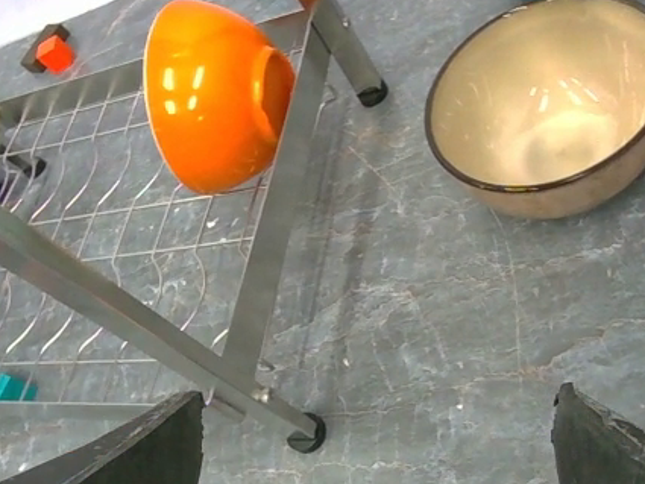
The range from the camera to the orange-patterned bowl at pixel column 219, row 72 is thirty-six centimetres.
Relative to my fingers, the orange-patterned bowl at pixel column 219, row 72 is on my left.
